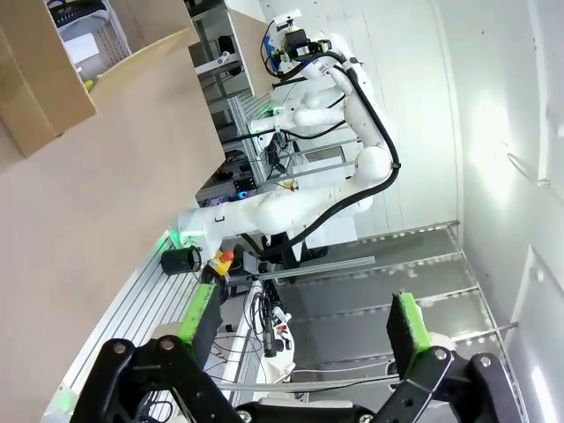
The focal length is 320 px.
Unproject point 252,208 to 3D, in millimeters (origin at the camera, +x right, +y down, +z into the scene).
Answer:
(-94, -25, 1004)

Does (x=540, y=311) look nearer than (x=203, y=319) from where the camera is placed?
No

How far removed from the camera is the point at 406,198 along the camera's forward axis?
3660mm

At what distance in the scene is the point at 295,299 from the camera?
3.44 metres

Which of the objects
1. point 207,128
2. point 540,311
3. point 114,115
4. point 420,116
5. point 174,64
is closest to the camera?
point 114,115

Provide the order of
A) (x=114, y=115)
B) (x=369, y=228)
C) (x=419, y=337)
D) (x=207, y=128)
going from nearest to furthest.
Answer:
(x=419, y=337)
(x=114, y=115)
(x=207, y=128)
(x=369, y=228)

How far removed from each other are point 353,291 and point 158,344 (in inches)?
134.29

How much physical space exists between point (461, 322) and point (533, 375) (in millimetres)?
955

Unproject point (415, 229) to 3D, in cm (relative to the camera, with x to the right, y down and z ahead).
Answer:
(169.7, 16.9, 384.1)

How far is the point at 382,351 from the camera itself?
2.66 metres

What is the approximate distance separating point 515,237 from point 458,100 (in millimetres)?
1548

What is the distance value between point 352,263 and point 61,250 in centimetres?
100.4

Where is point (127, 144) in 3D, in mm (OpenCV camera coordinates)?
(-356, -166, 662)

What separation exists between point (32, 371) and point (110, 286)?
0.787 feet

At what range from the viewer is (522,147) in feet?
5.96

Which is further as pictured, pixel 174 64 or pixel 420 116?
pixel 420 116

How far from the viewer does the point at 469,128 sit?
2.77 meters

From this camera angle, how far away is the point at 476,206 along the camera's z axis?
3.04m

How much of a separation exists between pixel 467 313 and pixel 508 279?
0.55m

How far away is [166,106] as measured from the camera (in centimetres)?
84.4

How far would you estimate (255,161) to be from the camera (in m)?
2.00

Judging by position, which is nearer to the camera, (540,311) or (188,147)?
(188,147)

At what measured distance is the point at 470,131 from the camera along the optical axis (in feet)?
9.13
